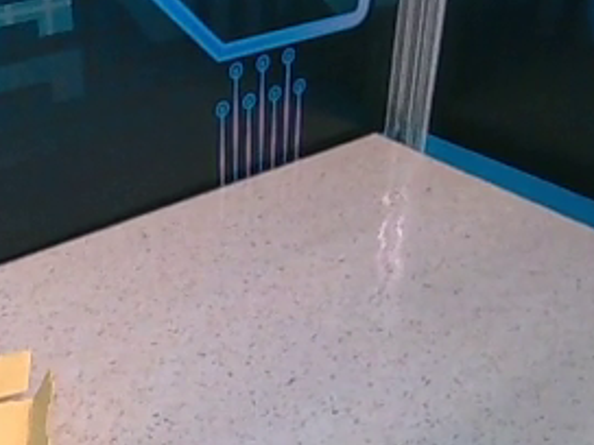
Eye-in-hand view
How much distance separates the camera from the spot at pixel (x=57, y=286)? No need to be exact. 75 cm
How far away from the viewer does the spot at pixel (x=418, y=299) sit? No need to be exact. 77 cm
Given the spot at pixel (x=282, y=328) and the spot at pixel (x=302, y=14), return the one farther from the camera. the spot at pixel (x=302, y=14)
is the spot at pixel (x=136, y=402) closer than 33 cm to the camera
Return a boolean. false
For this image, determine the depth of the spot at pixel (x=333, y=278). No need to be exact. 79 cm
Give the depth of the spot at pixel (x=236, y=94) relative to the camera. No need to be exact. 91 cm
